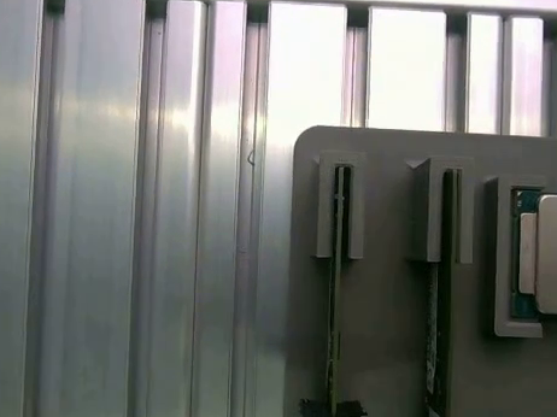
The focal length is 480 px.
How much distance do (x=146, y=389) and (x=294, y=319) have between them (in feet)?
0.208

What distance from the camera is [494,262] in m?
0.165

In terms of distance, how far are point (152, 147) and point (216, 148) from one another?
25 millimetres

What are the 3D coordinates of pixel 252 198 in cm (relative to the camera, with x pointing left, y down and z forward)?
(1.0, -0.4, 18.6)

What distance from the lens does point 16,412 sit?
181mm

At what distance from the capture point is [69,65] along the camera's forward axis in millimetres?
192

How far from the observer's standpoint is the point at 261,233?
0.601 ft

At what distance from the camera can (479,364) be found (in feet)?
0.556

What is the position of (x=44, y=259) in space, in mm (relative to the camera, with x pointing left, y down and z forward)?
(89, 20, 186)

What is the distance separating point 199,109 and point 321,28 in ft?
0.189

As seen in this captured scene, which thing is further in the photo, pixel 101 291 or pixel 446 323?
pixel 101 291

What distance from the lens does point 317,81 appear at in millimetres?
188

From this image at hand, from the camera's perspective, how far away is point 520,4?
0.190 m

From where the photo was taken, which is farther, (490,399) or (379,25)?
(379,25)

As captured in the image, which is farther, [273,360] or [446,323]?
[273,360]

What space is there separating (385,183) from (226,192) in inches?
2.40

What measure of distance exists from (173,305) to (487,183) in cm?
12.8

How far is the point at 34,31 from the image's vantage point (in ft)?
0.635

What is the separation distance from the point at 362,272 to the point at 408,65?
84 mm

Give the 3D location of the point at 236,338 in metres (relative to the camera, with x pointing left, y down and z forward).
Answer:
(0.016, 0.050, 0.181)

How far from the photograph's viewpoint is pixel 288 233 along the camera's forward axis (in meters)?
0.181
